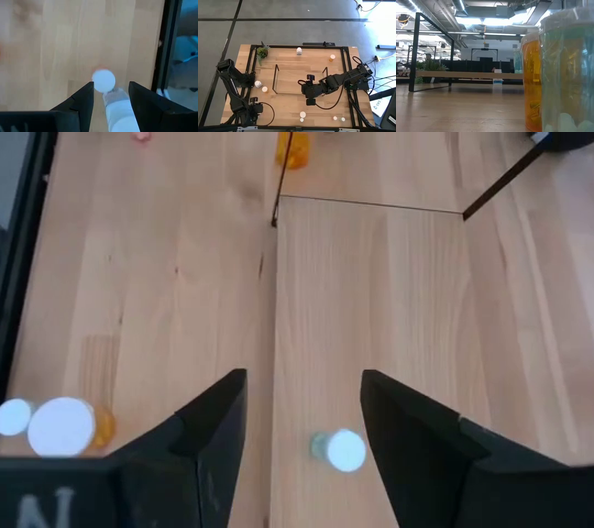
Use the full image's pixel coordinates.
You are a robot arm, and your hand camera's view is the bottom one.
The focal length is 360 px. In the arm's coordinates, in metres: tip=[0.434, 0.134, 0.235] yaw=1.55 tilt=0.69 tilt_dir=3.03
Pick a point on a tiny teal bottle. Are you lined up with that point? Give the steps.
Tiny teal bottle: pixel (340, 449)
Where the gripper would land if lowered vertically: (261, 430)
Error right in the picture: about 0.047 m
Error up in the picture: about -0.017 m
Picture right, in the arm's axes = (cos(yaw), sin(yaw)) = (cos(1.55), sin(1.55)) = (0.021, 1.000)
Picture up, in the arm's axes = (-sin(yaw), cos(yaw)) = (-1.000, 0.021)
Move = error right * picture right + error up * picture up = 0.047 * (0.021, 1.000) + (-0.017) * (-1.000, 0.021) = (0.018, 0.047) m
Goal = tip + move = (0.434, 0.134) + (0.018, 0.047) = (0.452, 0.181) m
Distance to move = sqrt(0.018^2 + 0.047^2) = 0.050 m
Lined up (within 0.02 m)? 0.050 >= 0.02, so no
